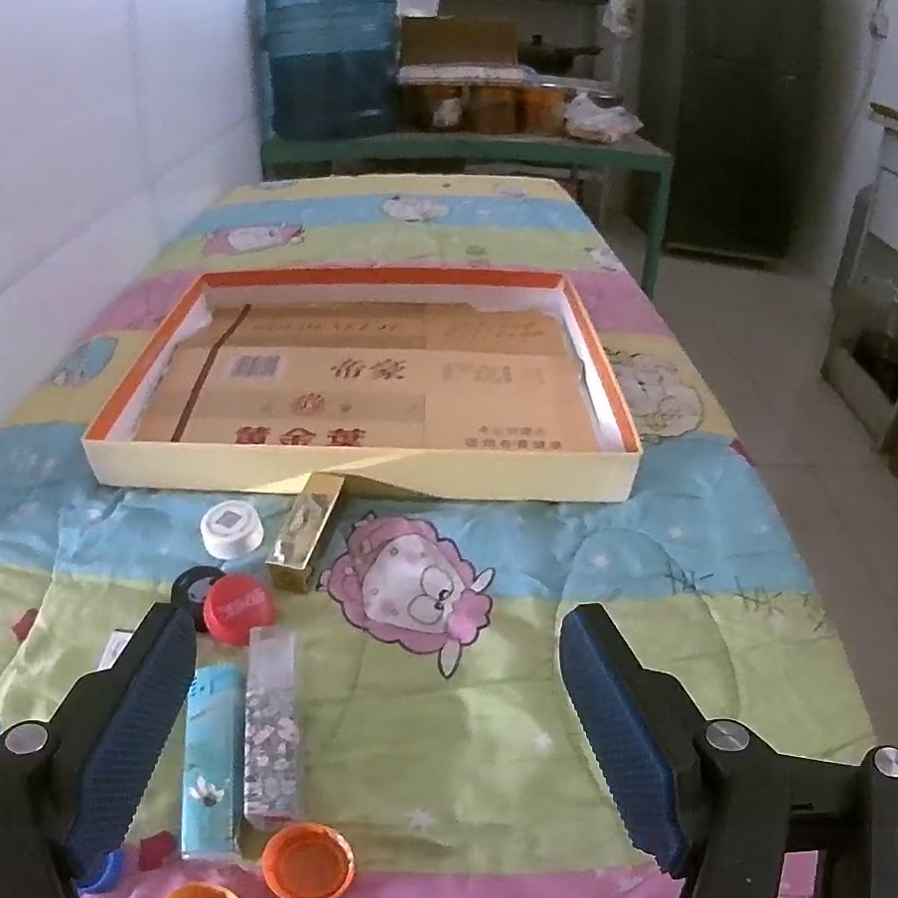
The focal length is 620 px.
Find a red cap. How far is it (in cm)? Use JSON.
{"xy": [235, 605], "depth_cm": 24.4}
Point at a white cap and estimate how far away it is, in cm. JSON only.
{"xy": [230, 529], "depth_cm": 28.5}
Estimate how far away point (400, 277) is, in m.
0.473
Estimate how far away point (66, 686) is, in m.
0.225
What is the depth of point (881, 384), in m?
1.133
